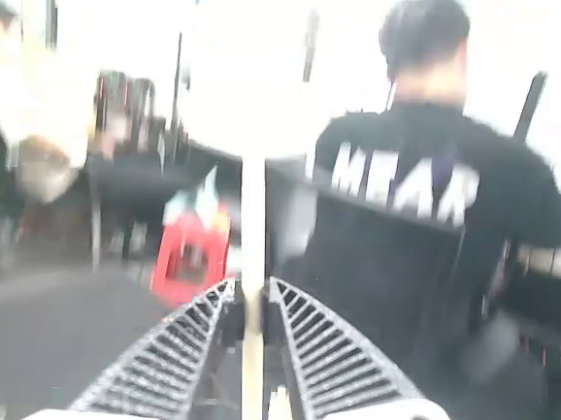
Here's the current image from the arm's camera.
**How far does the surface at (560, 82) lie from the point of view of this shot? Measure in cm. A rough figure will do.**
150

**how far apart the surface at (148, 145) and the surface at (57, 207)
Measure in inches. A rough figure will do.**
18

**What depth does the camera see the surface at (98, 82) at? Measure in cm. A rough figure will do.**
185

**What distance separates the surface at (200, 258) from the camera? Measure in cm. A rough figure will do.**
173

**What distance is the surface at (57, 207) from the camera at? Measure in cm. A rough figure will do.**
179

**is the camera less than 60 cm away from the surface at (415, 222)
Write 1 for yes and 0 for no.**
0

